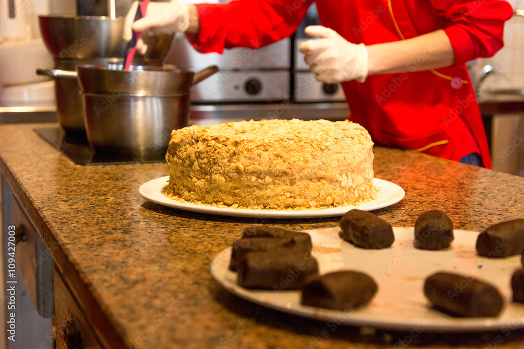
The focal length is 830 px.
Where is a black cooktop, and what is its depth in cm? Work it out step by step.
Pixel: (85, 150)
Edge pixels: (34, 130), (164, 161)
Size in pixels = √((164 - 34)² + (161 - 130)²) = 134 px
Actual size ≈ 22.7 cm
Depth = focal length × actual size / size in pixels = 830 × 22.7 / 134 = 140.6 cm
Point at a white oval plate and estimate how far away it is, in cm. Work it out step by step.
Pixel: (381, 201)
Edge pixels: (140, 194), (398, 201)
Size in pixels = √((398 - 140)² + (201 - 194)²) = 258 px
Actual size ≈ 30.8 cm
Depth = focal length × actual size / size in pixels = 830 × 30.8 / 258 = 99.1 cm
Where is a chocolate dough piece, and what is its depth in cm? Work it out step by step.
Pixel: (462, 295)
Edge pixels: (424, 285), (502, 305)
Size in pixels = √((502 - 424)² + (305 - 285)²) = 81 px
Actual size ≈ 6.9 cm
Depth = focal length × actual size / size in pixels = 830 × 6.9 / 81 = 70.7 cm
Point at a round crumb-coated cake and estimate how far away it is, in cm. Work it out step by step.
Pixel: (271, 165)
Edge pixels: (169, 165), (372, 163)
Size in pixels = √((372 - 169)² + (165 - 163)²) = 203 px
Actual size ≈ 24.0 cm
Depth = focal length × actual size / size in pixels = 830 × 24.0 / 203 = 98.1 cm
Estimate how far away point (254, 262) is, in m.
0.739
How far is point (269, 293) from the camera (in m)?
0.736
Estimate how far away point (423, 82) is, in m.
1.469
